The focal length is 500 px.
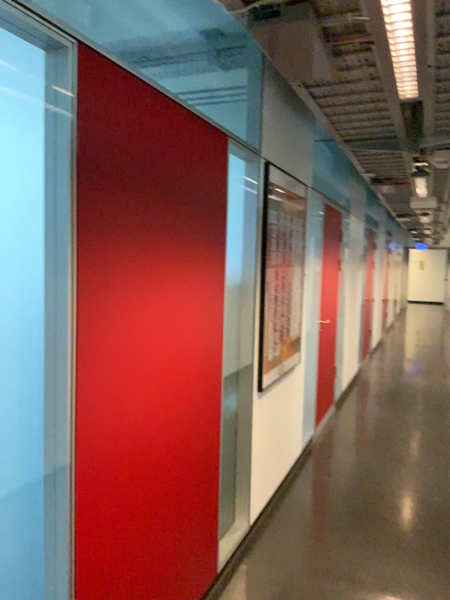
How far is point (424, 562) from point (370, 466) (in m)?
1.18

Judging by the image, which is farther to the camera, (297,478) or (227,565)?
(297,478)

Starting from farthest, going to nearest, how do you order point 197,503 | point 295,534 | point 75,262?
point 295,534 → point 197,503 → point 75,262

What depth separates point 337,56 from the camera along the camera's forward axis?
1.80 metres

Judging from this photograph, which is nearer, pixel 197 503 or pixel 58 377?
pixel 58 377

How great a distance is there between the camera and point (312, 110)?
249 cm

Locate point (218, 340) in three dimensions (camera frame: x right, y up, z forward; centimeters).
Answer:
(-3, -22, 233)

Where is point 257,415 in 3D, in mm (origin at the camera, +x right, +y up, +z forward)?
(199, -717, 2959)

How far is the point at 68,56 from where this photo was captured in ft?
4.32

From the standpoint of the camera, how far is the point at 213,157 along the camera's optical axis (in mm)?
2182

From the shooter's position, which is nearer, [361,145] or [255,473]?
[255,473]

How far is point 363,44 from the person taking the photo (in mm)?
1691

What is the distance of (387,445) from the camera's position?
4.27 meters

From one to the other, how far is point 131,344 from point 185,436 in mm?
619

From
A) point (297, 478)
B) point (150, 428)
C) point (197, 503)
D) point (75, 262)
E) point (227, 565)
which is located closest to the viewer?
point (75, 262)

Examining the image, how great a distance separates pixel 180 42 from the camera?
333 centimetres

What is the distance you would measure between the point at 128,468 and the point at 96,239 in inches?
30.4

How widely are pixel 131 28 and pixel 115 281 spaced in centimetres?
236

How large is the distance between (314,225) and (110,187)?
3042 mm

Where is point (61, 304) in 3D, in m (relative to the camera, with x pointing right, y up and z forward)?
(-0.44, -0.03, 1.34)

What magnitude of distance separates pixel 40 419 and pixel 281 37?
133 centimetres

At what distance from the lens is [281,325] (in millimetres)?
3131

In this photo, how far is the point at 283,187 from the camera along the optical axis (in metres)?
3.14
